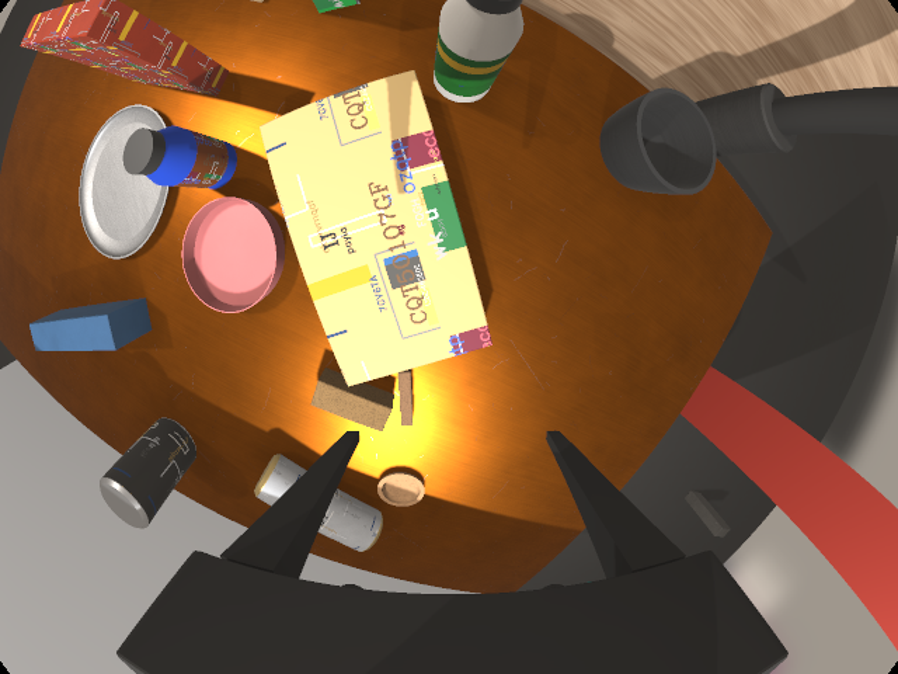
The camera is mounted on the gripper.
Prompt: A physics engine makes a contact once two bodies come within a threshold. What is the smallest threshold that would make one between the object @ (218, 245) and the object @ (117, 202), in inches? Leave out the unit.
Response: 1.7

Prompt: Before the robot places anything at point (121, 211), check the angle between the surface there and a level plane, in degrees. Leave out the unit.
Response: 0

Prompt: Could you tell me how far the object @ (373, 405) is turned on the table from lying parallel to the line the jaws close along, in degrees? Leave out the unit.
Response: 25

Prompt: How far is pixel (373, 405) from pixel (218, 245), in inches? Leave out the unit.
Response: 7.7

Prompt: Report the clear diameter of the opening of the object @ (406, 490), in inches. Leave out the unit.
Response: 1.6

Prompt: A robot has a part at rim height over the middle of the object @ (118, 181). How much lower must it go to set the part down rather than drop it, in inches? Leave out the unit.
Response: 0.3

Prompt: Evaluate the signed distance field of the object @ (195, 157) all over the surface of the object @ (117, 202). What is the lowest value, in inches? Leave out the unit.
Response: 1.0

